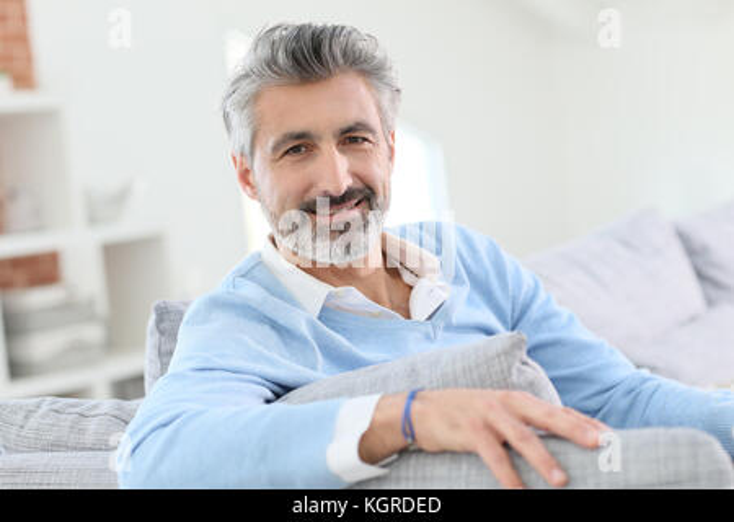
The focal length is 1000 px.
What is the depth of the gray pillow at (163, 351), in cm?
139.2
